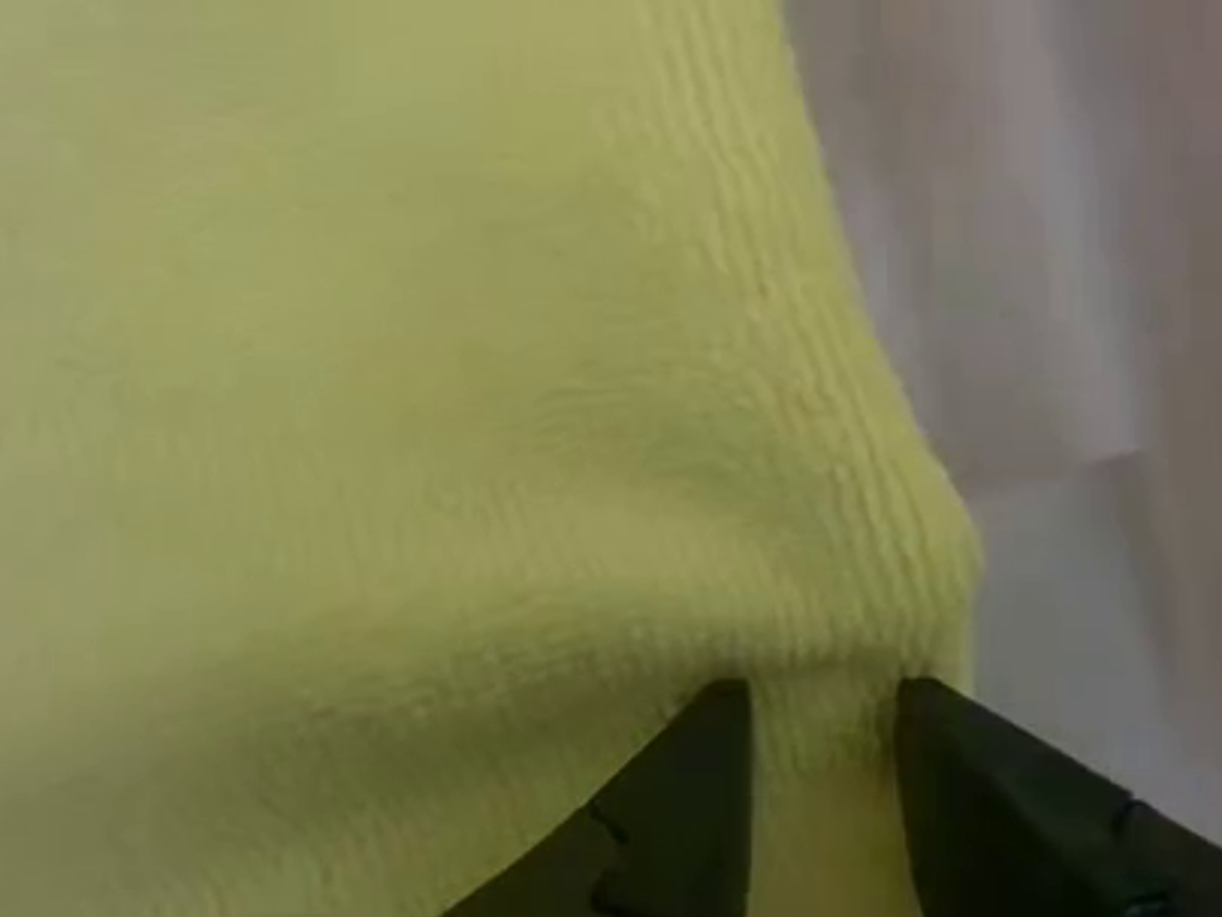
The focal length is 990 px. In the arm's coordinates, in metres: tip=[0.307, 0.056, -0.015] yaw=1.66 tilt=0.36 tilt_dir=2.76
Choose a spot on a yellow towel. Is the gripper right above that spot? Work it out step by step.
Yellow towel: pixel (339, 438)
Where the gripper would land: (826, 714)
Gap right in the image ≈ -0.050 m
Gap up in the image ≈ 0.031 m
Image right, in the arm's axes = (cos(yaw), sin(yaw)) = (cos(1.66), sin(1.66)) = (-0.089, 0.996)
Image up, in the arm's axes = (-sin(yaw), cos(yaw)) = (-0.996, -0.089)
Move = gap right × image right + gap up × image up = -0.050 × (-0.089, 0.996) + 0.031 × (-0.996, -0.089) = (-0.026, -0.053) m
New position = tip + move = (0.307, 0.056) + (-0.026, -0.053) = (0.281, 0.003) m
Length of the move = √((-0.026)² + (-0.053)²) = 0.059 m
Lined up (within 0.02 m)? 0.059 ≥ 0.02, so no
